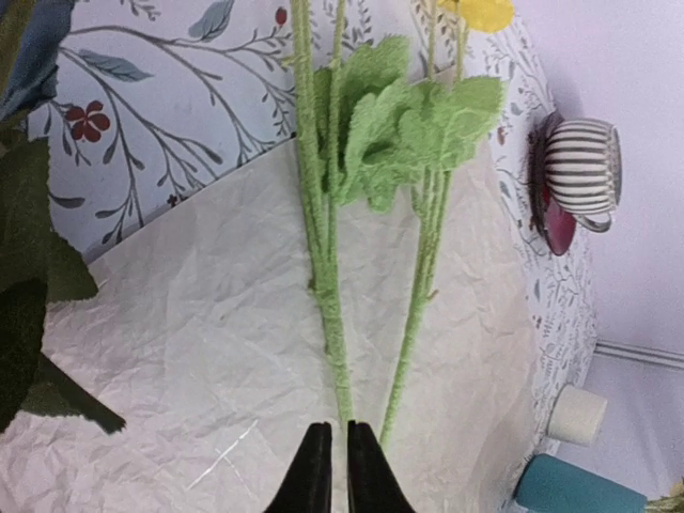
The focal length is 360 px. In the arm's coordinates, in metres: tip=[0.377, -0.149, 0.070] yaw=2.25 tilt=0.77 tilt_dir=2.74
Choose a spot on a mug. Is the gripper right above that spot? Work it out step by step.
Mug: at (583, 160)
Spot straight below the gripper: (237, 363)
Error right in the picture ≈ 0.299 m
Error up in the picture ≈ 0.114 m
Picture right, in the arm's axes = (cos(yaw), sin(yaw)) = (cos(2.25), sin(2.25)) = (-0.628, 0.778)
Picture up, in the arm's axes = (-sin(yaw), cos(yaw)) = (-0.778, -0.628)
Move = error right · picture right + error up · picture up = 0.299 · (-0.628, 0.778) + 0.114 · (-0.778, -0.628) = (-0.276, 0.161) m
New position = tip + move = (0.377, -0.149) + (-0.276, 0.161) = (0.101, 0.012) m
Length of the move = √((-0.276)² + 0.161²) = 0.320 m
Lined up (within 0.02 m)? 0.320 ≥ 0.02, so no
